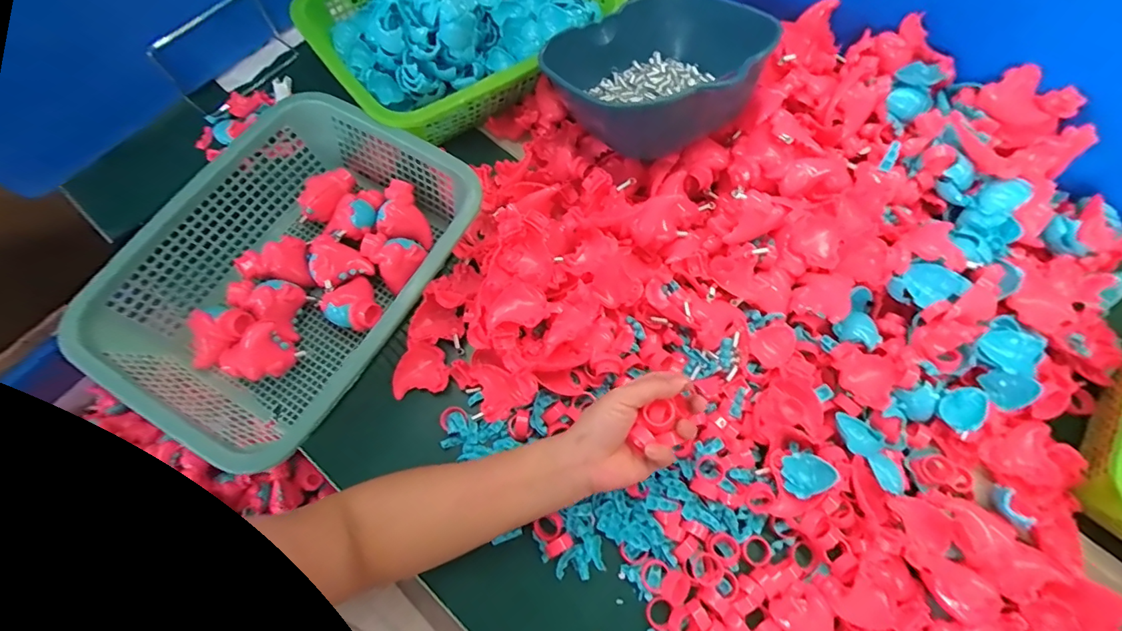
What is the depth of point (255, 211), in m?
0.473
